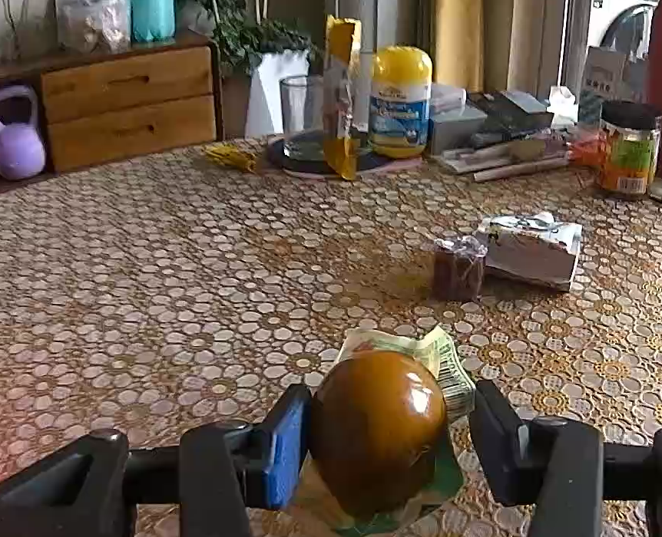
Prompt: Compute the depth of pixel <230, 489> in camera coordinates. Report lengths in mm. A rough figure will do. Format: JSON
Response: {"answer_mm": 83}

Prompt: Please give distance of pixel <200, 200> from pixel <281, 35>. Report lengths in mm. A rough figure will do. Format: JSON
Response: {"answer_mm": 1243}

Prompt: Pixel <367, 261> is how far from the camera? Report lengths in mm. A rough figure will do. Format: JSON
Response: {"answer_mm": 400}

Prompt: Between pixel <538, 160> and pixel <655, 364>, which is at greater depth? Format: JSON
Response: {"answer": "pixel <538, 160>"}

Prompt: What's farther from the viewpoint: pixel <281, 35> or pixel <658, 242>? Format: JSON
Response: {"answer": "pixel <281, 35>"}

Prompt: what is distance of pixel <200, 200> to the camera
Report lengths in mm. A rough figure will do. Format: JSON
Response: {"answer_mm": 501}

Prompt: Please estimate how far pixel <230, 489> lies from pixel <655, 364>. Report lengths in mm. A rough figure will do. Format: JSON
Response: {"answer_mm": 285}

